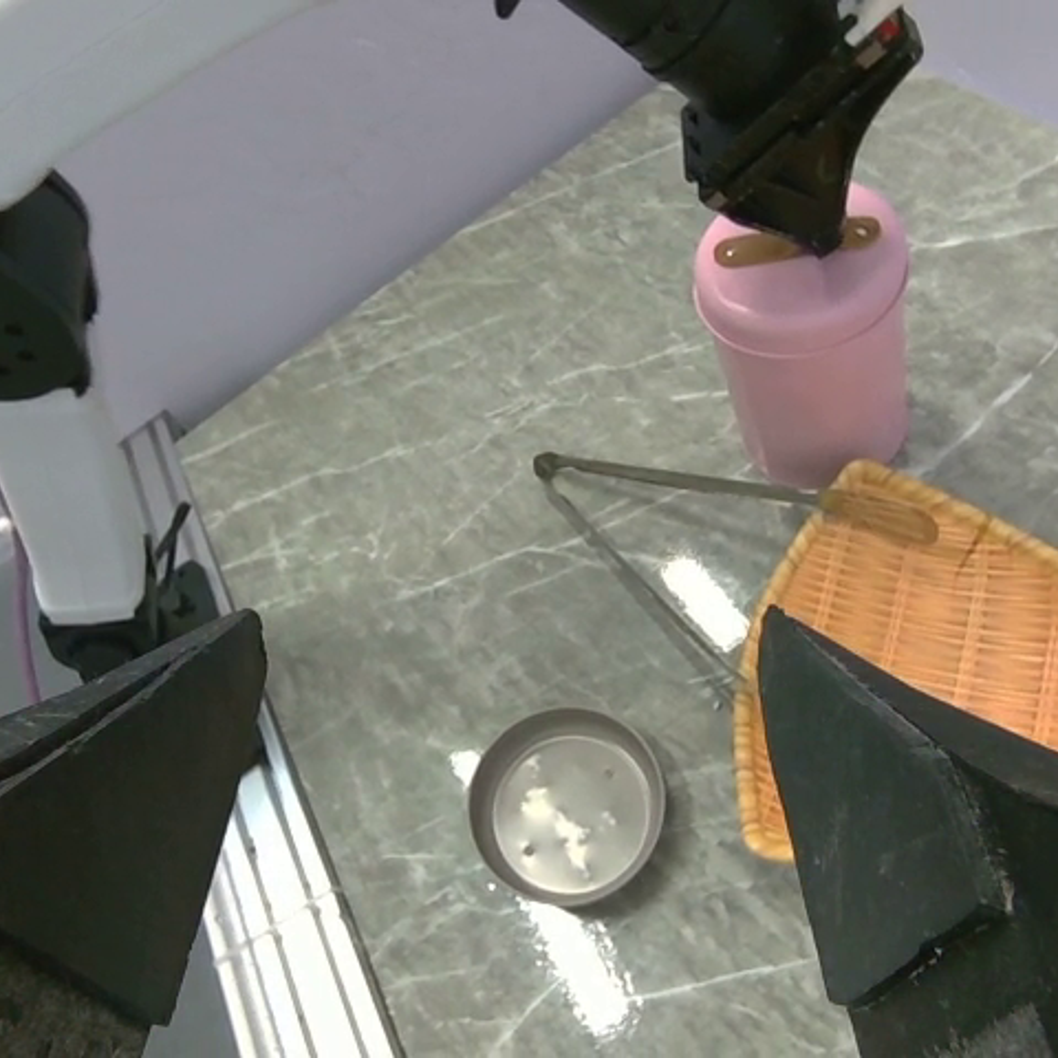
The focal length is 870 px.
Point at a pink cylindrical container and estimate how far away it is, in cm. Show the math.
Location: (812, 331)
Edge pixels: (722, 364), (902, 321)
Apparent span = √((902 − 722)² + (364 − 321)²) = 185 px
True span ≈ 9.3 cm
Distance = focal length × true span ÷ apparent span = 870 × 9.3 ÷ 185 = 43.7 cm
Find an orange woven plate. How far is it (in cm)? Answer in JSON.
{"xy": [984, 618], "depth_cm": 46.4}
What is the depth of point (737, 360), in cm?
46.4
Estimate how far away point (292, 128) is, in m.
0.714
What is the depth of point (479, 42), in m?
0.741
